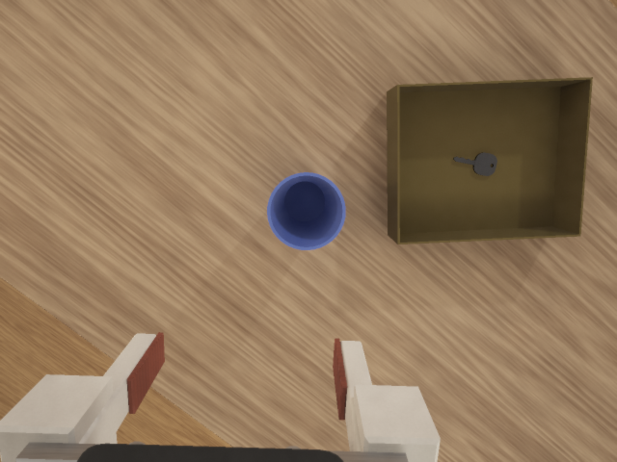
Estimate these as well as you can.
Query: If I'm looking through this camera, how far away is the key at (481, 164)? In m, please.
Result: 0.484 m
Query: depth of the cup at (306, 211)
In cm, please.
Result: 49.0 cm
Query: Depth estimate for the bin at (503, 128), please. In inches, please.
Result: 18.9 in
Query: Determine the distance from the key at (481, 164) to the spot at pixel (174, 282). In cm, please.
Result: 37.3 cm
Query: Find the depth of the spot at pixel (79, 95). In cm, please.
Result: 46.5 cm
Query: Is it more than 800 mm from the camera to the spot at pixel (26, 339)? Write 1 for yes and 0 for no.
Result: 1
